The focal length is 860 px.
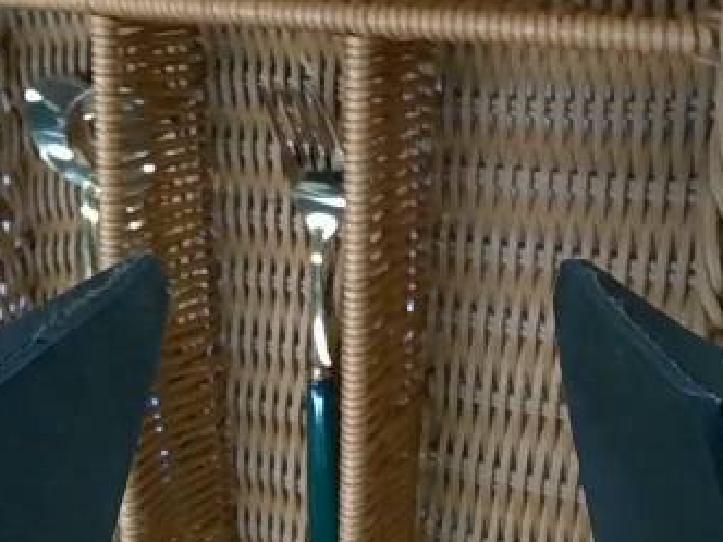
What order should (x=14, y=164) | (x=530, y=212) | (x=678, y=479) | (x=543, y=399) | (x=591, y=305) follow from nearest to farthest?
(x=678, y=479), (x=591, y=305), (x=530, y=212), (x=543, y=399), (x=14, y=164)

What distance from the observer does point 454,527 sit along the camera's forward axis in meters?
0.317

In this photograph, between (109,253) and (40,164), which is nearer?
(109,253)

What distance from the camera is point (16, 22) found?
0.320 metres

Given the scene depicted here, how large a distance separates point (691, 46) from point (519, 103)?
0.257 feet

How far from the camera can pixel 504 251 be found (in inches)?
10.60

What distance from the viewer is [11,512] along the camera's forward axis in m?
0.095

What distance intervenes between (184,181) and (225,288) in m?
0.047

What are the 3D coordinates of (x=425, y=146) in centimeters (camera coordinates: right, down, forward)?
(2.0, -3.8, 25.9)

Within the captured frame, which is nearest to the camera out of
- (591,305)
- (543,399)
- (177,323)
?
(591,305)

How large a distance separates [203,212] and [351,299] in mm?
93

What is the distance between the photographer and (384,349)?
0.846 feet

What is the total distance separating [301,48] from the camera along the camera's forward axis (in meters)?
0.275

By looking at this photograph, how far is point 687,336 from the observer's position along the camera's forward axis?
0.104 m

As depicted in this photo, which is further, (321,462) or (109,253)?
(321,462)

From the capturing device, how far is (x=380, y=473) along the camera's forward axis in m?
0.272

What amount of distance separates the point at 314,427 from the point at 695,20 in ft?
0.632

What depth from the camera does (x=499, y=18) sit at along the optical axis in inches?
7.48

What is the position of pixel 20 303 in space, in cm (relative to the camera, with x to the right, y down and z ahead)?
(-14.2, 1.3, 36.4)

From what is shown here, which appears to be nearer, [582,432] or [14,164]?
[582,432]

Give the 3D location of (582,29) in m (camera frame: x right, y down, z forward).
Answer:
(0.049, -0.053, 0.182)

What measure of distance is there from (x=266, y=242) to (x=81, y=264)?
90 mm

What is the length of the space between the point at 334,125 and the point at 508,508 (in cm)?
14.4
